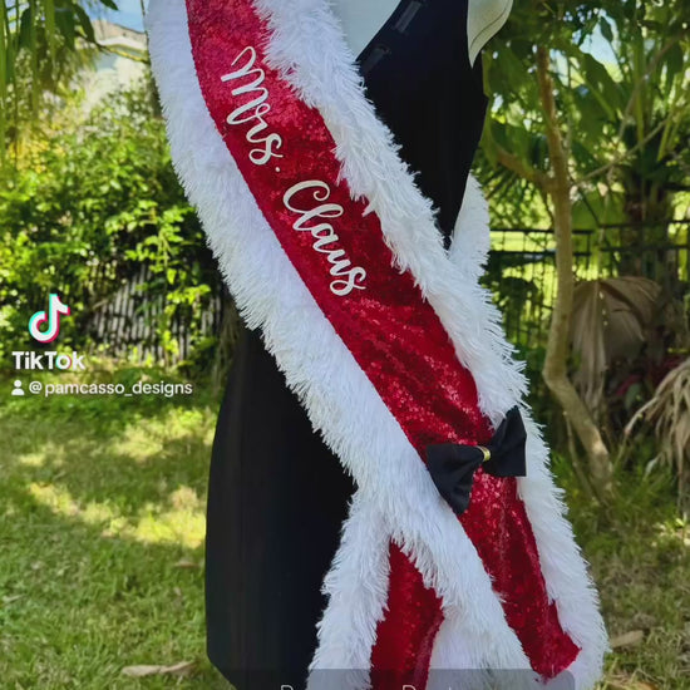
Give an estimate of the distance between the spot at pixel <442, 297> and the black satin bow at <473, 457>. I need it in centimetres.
16.3 cm.

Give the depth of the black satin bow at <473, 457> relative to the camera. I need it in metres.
1.184 m.

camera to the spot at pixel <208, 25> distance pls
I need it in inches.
47.1 in.

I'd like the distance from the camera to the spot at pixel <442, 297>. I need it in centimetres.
119.0 cm.

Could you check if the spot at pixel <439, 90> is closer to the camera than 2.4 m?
Yes.

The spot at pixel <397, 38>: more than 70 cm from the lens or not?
Yes.

